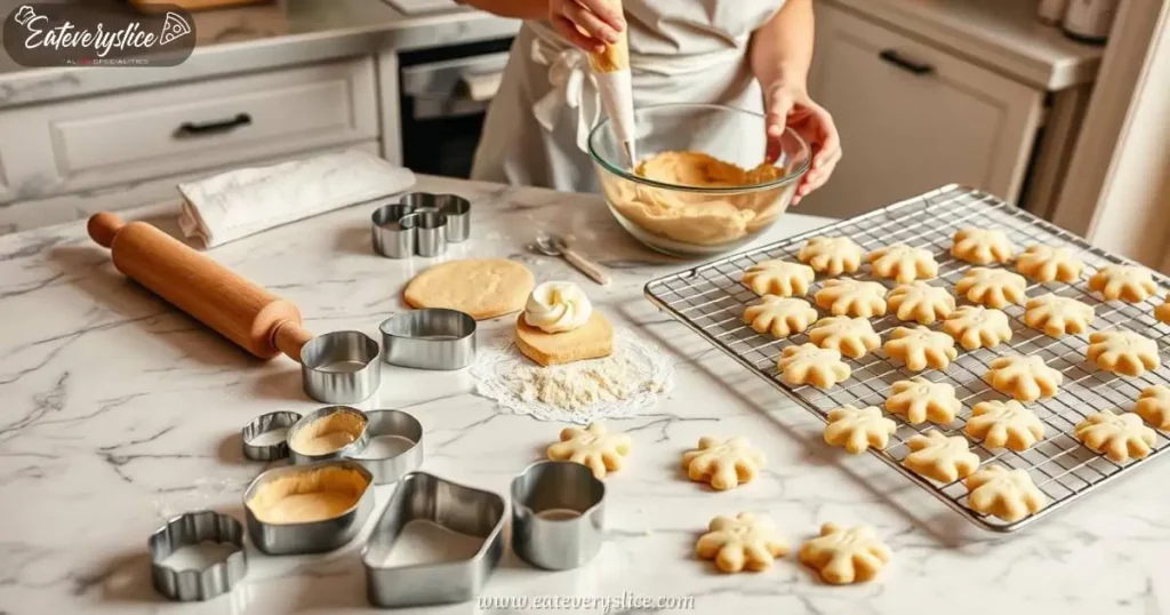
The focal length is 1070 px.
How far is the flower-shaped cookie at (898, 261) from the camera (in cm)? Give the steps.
Opposite edges: (868, 264), (938, 264)
Actual size ~ 8.3 cm
Size in pixels = 938 - 868 = 70 px
Distance from the camera = focal length * actual size / size in pixels = 1070 * 8.3 / 70 = 126.9 cm
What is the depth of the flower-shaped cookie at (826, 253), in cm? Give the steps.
Opposite edges: (796, 256), (863, 256)
Actual size ~ 7.9 cm
Size in pixels = 863 - 796 = 67 px
Distance from the camera = focal length * actual size / size in pixels = 1070 * 7.9 / 67 = 126.2 cm
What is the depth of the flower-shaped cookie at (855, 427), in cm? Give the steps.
Opposite edges: (823, 429), (896, 428)
Actual size ~ 6.7 cm
Size in pixels = sqrt((896 - 823)**2 + (429 - 428)**2) = 73 px
Distance from the camera = focal length * actual size / size in pixels = 1070 * 6.7 / 73 = 98.2 cm
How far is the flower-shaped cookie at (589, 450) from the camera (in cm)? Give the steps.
Opposite edges: (559, 435), (625, 460)
Actual size ~ 6.4 cm
Size in pixels = sqrt((625 - 559)**2 + (460 - 435)**2) = 71 px
Distance from the camera = focal length * actual size / size in pixels = 1070 * 6.4 / 71 = 96.5 cm
